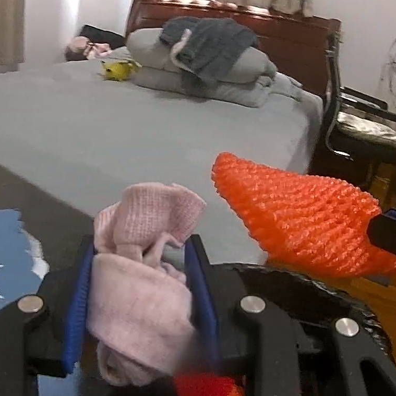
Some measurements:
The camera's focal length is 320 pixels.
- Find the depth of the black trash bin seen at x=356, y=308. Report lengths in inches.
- 13.9 inches.
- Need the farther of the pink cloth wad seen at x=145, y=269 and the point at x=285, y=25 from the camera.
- The point at x=285, y=25.
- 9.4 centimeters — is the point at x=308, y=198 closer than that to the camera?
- No.
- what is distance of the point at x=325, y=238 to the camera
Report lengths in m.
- 0.147 meters.
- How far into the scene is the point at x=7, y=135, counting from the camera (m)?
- 0.801 meters.
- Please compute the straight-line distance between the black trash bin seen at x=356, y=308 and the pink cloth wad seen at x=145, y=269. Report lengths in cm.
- 35.8 centimeters.
